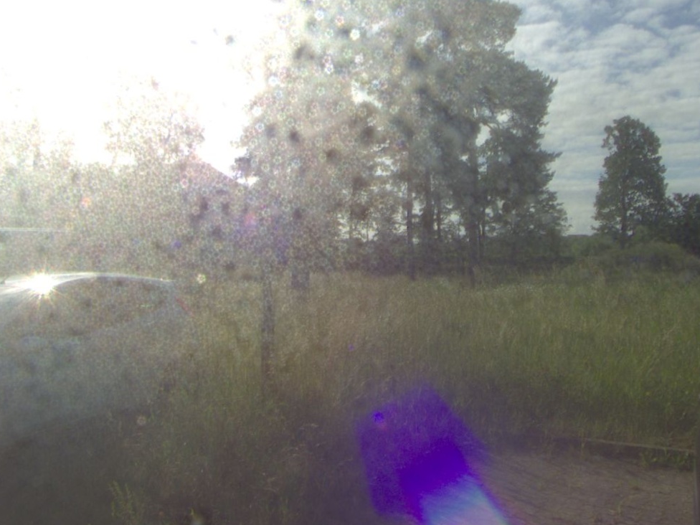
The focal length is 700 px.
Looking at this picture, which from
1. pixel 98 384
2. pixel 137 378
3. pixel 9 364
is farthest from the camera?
pixel 137 378

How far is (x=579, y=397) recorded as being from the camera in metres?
6.63

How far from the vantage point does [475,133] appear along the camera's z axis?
51.3 m

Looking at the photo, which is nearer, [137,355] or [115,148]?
[137,355]

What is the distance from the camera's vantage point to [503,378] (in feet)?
23.7

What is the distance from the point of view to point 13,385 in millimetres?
5285

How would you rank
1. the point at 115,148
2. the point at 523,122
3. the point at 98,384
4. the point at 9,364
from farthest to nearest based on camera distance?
the point at 115,148 > the point at 523,122 > the point at 98,384 > the point at 9,364

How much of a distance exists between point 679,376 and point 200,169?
58.8m

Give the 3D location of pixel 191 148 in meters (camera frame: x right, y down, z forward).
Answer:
(-14.42, -9.93, 63.28)

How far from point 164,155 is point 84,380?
59506 mm

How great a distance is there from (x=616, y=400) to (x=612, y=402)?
0.16 feet

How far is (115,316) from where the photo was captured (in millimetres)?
6389

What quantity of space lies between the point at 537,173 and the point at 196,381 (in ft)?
148

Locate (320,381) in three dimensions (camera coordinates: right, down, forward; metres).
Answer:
(-0.25, 0.94, 5.79)

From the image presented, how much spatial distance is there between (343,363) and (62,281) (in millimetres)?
2633

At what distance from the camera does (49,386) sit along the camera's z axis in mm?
5546

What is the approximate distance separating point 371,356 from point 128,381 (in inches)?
94.7

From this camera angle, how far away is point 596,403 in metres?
6.59

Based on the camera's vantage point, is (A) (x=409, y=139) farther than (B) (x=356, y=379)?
Yes

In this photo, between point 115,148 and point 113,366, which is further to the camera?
point 115,148

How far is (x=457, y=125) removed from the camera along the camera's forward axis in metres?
47.0

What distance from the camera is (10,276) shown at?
246 inches

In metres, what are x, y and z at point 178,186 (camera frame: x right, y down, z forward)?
(-15.11, -6.39, 61.14)
